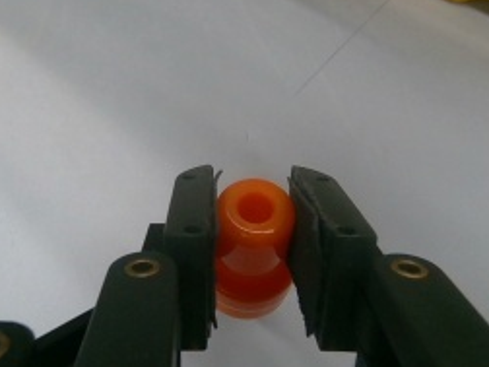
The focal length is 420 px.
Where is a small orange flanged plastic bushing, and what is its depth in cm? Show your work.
Position in the image: (255, 206)
Edge pixels: (252, 318), (257, 180)
Size in pixels = √((257 − 252)² + (318 − 180)²) = 138 px
True size ≈ 3.6 cm
Distance from the camera = focal length × true size / size in pixels = 420 × 3.6 / 138 = 11.0 cm
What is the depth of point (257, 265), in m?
0.099
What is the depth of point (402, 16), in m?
0.188
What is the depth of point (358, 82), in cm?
17.4
